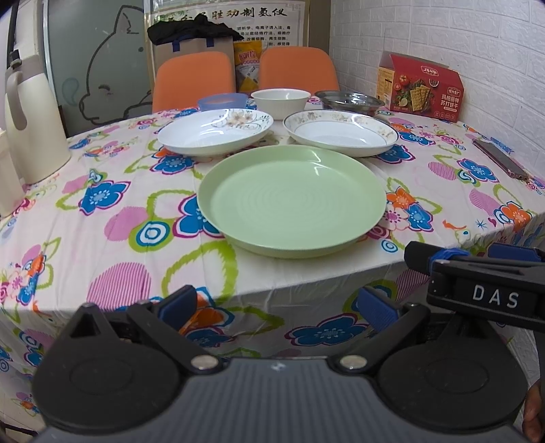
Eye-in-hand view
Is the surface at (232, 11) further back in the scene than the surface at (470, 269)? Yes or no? yes
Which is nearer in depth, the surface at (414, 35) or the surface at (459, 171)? Of the surface at (414, 35) and the surface at (459, 171), the shallower in depth is the surface at (459, 171).
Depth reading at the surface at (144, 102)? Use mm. Relative to the camera, the surface at (144, 102) sits at a depth of 1314 millimeters.
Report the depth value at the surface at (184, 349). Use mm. The photo places the surface at (184, 349) at a depth of 64 millimeters.
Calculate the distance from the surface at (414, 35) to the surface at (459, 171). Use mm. The Euclidean distance from the surface at (414, 35) to the surface at (459, 171) measures 692 millimeters.
